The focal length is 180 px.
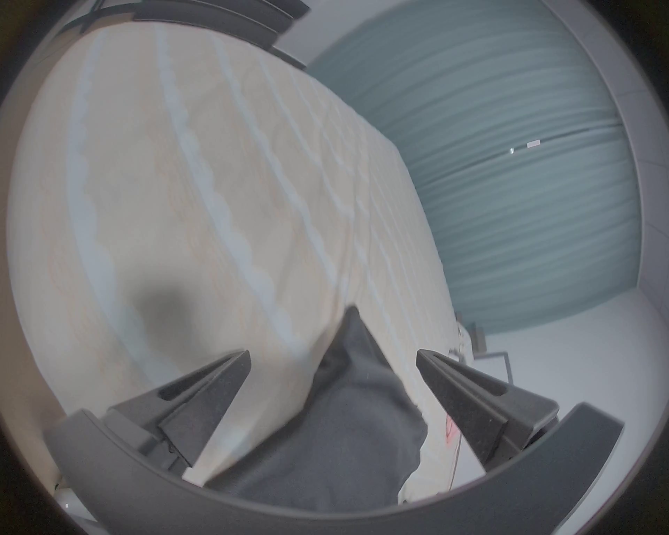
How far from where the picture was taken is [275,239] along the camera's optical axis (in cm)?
13.1

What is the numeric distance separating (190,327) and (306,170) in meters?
0.178

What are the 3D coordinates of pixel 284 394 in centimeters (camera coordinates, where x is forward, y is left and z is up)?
(10.4, 3.3, -8.5)

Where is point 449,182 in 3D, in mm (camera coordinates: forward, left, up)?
(1207, -918, 680)

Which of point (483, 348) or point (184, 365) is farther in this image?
point (483, 348)

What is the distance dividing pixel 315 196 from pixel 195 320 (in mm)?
155

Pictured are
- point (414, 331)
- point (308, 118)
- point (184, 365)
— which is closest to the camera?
point (184, 365)

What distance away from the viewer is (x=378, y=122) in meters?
1.253

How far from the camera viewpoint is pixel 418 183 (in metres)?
1.328

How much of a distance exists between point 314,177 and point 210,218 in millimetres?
130

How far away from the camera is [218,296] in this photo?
9.1cm

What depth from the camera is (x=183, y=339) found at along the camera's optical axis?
7.1 centimetres

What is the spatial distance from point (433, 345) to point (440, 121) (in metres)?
1.567

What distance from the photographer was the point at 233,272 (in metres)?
0.100

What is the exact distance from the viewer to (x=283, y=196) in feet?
0.479

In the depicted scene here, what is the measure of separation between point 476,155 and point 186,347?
1.744 m

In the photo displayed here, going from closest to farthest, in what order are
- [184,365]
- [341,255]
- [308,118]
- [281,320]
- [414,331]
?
[184,365] → [281,320] → [341,255] → [308,118] → [414,331]

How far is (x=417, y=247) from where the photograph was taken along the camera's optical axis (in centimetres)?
56.9

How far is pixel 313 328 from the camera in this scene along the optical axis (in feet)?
0.456

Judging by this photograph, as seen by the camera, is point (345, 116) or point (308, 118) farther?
point (345, 116)

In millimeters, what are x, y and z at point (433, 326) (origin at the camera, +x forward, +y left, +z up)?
(518, -317, -186)

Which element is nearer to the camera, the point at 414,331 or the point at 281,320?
the point at 281,320

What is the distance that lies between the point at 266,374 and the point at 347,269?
5.15 inches
